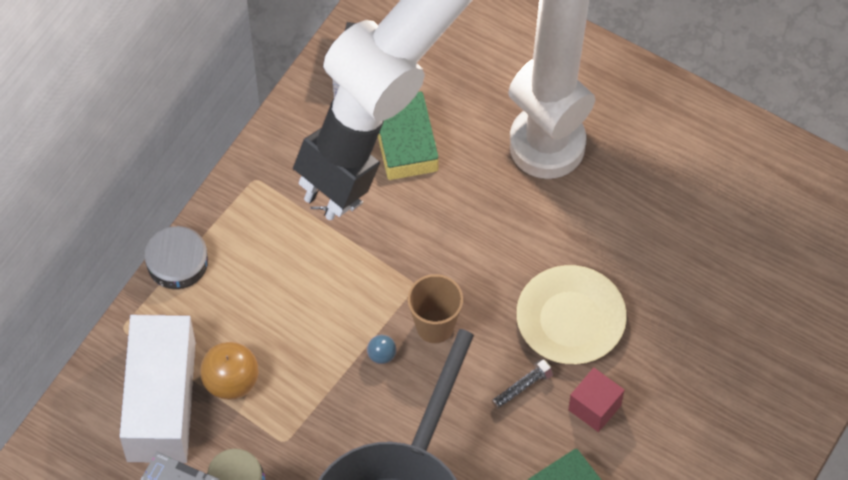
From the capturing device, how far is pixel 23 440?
3111 mm

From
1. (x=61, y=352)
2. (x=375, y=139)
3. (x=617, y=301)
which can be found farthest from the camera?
(x=61, y=352)

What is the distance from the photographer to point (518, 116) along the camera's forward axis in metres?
3.308

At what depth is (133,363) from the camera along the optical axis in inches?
120.94

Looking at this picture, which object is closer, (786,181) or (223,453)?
(223,453)

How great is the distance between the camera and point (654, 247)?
10.653 feet

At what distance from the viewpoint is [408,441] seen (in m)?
3.111

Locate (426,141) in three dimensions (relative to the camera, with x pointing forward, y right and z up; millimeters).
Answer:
(3281, 4, 138)

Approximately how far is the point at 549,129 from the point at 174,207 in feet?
3.853

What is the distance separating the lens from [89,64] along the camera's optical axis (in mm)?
3552

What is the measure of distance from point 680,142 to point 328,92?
0.509 m

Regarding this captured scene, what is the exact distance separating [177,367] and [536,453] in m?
0.488

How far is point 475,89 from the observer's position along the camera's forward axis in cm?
336.7

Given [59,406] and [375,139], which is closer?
[375,139]

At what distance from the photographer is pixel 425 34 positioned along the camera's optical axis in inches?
107.05

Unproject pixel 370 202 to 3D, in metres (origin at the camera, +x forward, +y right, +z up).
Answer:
(3.280, -0.075, 0.053)

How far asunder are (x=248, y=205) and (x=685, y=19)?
1523 mm
